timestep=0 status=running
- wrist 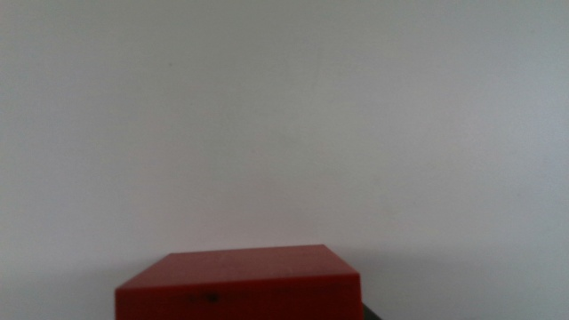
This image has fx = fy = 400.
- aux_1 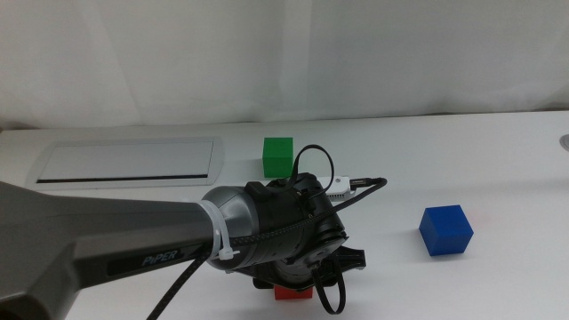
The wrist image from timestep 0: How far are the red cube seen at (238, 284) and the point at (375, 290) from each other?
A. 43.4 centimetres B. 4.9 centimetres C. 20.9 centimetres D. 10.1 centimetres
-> B
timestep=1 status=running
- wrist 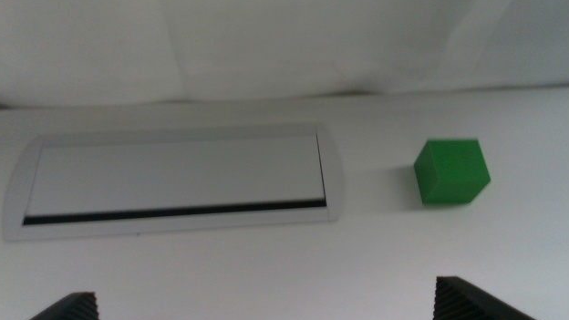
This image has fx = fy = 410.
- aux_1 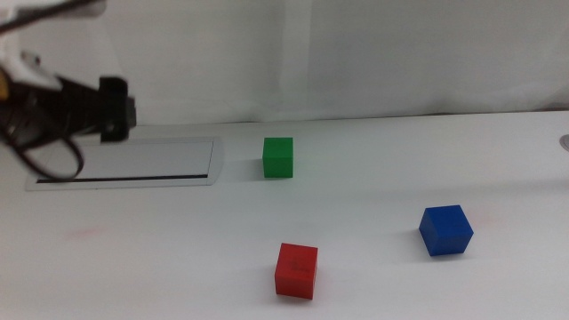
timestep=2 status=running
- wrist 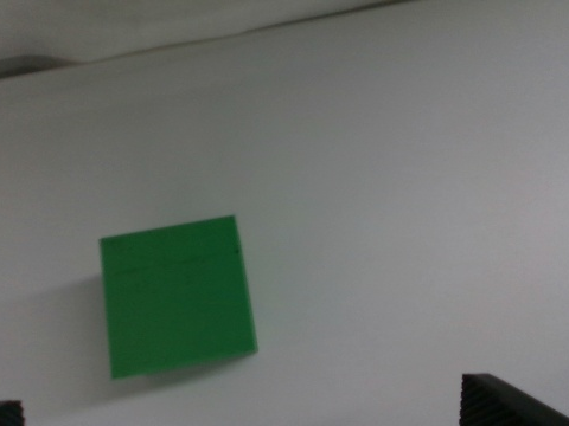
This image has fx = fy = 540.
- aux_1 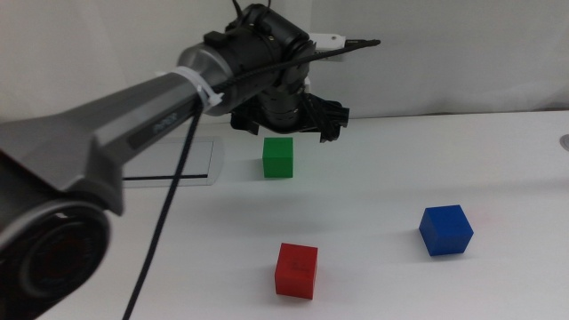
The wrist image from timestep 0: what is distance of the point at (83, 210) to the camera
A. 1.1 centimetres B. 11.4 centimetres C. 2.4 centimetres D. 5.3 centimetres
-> B
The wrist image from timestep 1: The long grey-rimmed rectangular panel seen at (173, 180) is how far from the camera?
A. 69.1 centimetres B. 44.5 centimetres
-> B
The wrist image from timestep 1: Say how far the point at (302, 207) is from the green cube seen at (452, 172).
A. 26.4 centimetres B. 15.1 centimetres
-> B
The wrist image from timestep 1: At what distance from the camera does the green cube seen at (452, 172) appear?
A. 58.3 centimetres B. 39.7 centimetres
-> B
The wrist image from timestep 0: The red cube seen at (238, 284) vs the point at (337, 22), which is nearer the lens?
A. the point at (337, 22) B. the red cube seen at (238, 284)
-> B
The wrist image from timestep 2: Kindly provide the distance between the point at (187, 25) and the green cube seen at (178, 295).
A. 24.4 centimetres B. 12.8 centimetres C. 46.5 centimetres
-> B
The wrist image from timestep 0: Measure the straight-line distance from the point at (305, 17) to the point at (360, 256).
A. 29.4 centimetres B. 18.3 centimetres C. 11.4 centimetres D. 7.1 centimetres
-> D
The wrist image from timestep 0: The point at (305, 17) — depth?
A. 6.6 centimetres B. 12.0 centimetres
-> B
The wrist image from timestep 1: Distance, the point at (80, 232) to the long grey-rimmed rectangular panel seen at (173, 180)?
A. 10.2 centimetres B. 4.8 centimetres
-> A
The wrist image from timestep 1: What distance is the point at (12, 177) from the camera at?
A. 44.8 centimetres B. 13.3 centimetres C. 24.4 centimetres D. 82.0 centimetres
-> A
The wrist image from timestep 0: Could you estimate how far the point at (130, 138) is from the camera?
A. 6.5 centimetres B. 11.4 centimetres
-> B
